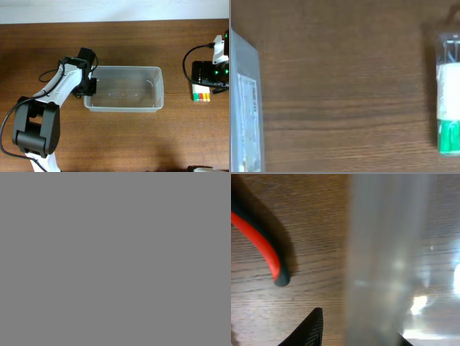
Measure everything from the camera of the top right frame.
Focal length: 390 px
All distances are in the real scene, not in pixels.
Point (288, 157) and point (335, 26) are 132 mm apart.
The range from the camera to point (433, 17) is 372 mm.
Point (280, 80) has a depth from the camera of 381 mm.
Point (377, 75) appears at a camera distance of 372 mm.
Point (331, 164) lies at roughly 369 mm from the camera.
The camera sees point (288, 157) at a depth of 374 mm.
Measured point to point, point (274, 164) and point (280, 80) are 80 mm apart.
